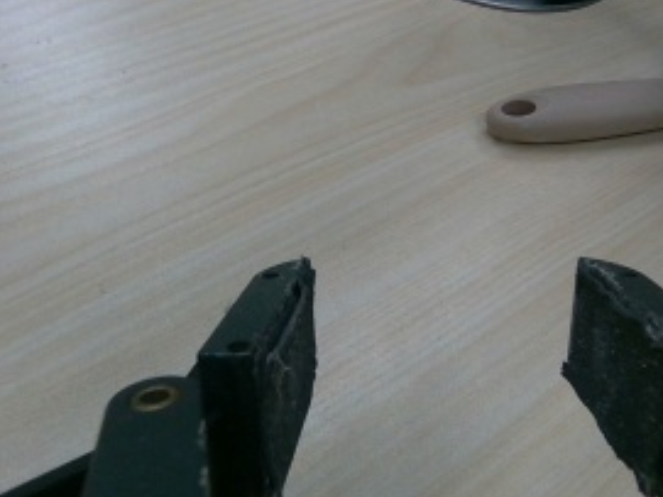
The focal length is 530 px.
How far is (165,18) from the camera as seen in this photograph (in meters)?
0.244

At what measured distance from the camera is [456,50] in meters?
0.239

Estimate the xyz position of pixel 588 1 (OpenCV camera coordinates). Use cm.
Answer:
(13.5, -13.0, 26.5)

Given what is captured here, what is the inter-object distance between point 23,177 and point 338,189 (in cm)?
10.4

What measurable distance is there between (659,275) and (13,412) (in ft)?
0.648

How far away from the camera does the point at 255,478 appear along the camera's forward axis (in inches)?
2.85

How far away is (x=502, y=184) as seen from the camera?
0.193 m

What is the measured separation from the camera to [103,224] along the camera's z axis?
0.179 meters

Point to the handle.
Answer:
[605, 106]

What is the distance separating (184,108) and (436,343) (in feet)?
0.429

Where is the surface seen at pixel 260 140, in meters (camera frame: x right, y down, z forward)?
(-0.025, -0.040, 0.203)

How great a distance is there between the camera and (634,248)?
0.177 meters

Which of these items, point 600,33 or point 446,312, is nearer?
point 446,312

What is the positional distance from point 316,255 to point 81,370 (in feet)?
0.238

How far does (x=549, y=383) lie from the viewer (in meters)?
0.148

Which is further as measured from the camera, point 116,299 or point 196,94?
point 196,94

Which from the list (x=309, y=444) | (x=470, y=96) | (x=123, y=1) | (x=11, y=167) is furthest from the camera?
(x=123, y=1)

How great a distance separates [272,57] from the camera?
231 mm
